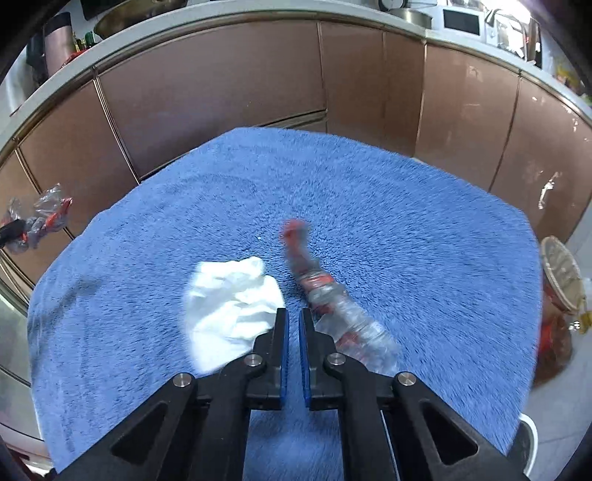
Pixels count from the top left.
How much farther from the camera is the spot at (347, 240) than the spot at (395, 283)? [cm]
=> 3.2cm
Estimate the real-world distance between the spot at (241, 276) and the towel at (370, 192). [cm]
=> 17.1cm
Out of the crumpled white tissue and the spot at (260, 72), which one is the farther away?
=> the spot at (260, 72)
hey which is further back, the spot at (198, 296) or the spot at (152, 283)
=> the spot at (152, 283)
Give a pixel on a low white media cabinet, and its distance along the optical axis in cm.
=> The camera can't see the low white media cabinet from here.
